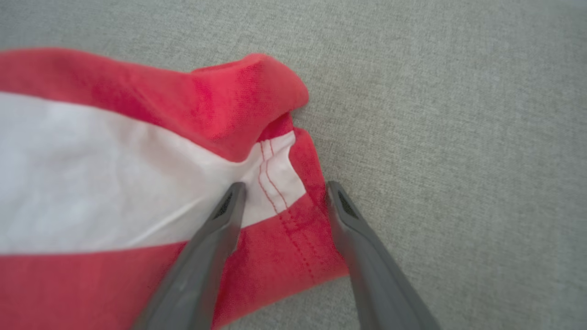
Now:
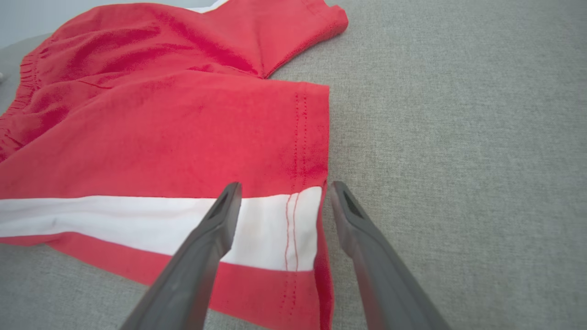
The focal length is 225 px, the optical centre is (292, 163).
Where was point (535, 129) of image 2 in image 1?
out of view
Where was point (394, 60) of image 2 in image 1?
[478, 158]
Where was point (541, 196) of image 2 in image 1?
out of view
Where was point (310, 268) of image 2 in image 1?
moved
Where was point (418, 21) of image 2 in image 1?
[534, 78]
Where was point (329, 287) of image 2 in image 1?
moved
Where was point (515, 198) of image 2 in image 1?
out of view
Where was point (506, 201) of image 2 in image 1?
out of view
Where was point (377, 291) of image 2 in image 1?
on the gripper
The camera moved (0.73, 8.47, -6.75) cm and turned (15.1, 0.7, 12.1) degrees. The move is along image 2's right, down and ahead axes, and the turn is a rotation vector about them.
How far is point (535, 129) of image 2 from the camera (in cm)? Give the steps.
In image 1: out of view, so can't triangulate
Estimated depth ≈ 12.9 cm
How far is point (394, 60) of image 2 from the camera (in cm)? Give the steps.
In image 1: (478, 158)
Lens distortion: small
Without the rotation = (478, 158) rotated by (-15.1, -0.7, -12.1) degrees = (476, 178)
Parallax in y = 178 - 60 = 118 px
Pixels from centre = 178 - 163 = 15 px
Depth = (focal length · move down - pixels from centre · move ahead) / parallax = (225 · 8.47 - 15 · (-6.75)) / 118 = (1905.75 - (-101.25)) / 118 = 2007 / 118 = 17.0 cm
